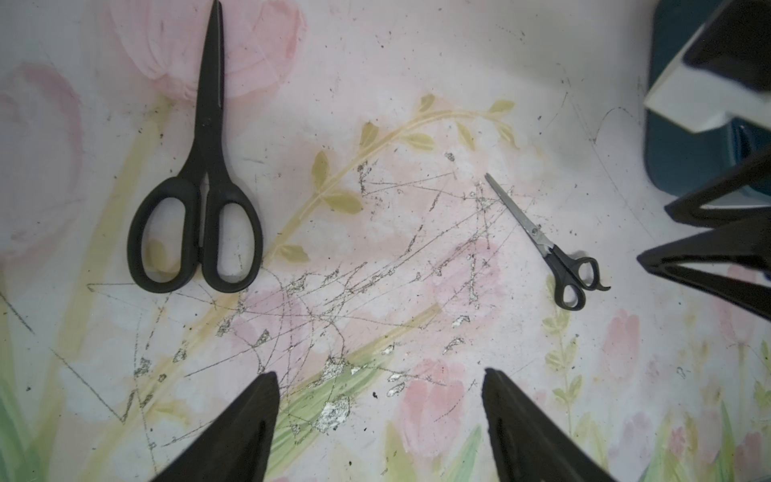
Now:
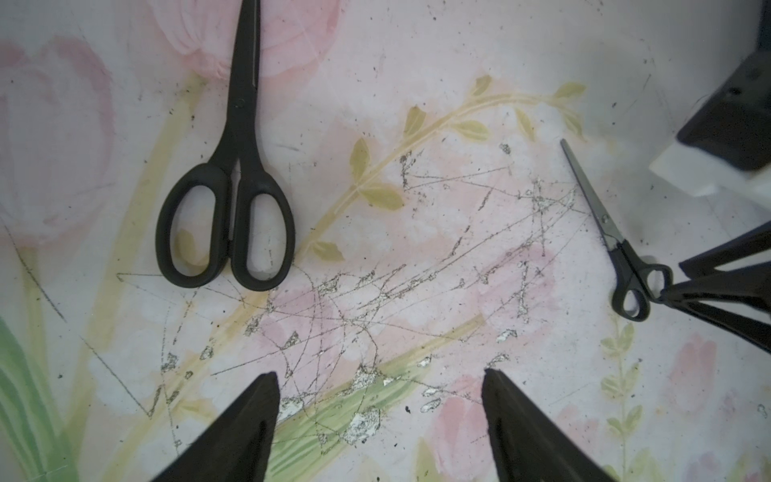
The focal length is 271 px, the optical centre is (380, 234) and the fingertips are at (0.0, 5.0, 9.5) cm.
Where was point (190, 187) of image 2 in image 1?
[160, 199]
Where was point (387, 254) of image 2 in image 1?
[349, 254]
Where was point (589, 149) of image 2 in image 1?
[521, 155]
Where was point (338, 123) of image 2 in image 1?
[299, 138]
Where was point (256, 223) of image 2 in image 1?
[225, 230]
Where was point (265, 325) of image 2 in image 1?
[237, 325]
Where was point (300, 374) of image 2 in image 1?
[272, 370]
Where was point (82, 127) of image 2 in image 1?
[50, 147]
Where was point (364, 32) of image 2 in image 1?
[320, 58]
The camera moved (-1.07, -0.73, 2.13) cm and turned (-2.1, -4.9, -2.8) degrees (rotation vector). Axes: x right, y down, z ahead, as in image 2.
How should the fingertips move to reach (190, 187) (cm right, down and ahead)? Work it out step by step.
Same point in image 1: (160, 199)
Lens distortion: small
With the camera's turn undone = (160, 199) rotated by (2.1, 4.9, 2.8) degrees = (197, 182)
Shift in x = 197 − 190 = 7 px, too small to triangulate
Estimated depth ≈ 15.0 cm
Right of the camera = (x − centre x) × depth / focal length = (190 − 380) × 15.0 / 271 = -10.5 cm
Down from the camera = (y − centre y) × depth / focal length = (187 − 234) × 15.0 / 271 = -2.6 cm
From the fingertips = (right, down, depth) − fingertips = (-10.5, -2.6, 15.0) − (0.0, 5.0, 9.5) = (-10.5, -7.6, 5.5) cm
Between the fingers? no
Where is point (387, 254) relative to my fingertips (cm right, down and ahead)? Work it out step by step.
Same point in image 1: (349, 254)
Lens distortion: small
With the camera's turn undone = (349, 254) rotated by (2.1, 4.9, 2.8) degrees = (372, 243)
Shift in x = 372 − 387 = -15 px
Pixels from centre = 372 − 380 = -8 px
Depth = (focal length × move right − pixels from centre × move ahead) / shift = (271 × (-1.07) − (-8) × 2.13) / (-15) = (-289.97 − (-17.04)) / (-15) = -272.93 / (-15) = 18.2 cm
Right of the camera = (x − centre x) × depth / focal length = (387 − 380) × 18.2 / 271 = 0.5 cm
Down from the camera = (y − centre y) × depth / focal length = (254 − 234) × 18.2 / 271 = 1.3 cm
From the fingertips = (right, down, depth) − fingertips = (0.5, 1.3, 18.2) − (0.0, 5.0, 9.5) = (0.5, -3.7, 8.7) cm
Between the fingers? no
